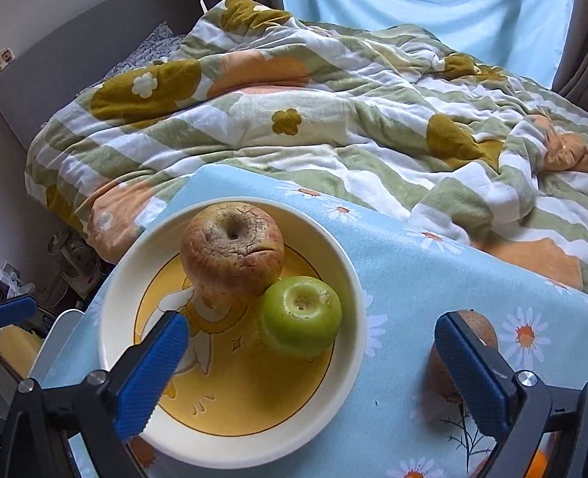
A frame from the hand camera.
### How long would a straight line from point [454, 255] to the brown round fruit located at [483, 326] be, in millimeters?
Around 81 millimeters, point to point.

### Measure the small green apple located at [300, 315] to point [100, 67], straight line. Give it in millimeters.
Approximately 1234 millimeters.

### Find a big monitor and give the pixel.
There isn't a big monitor in this view.

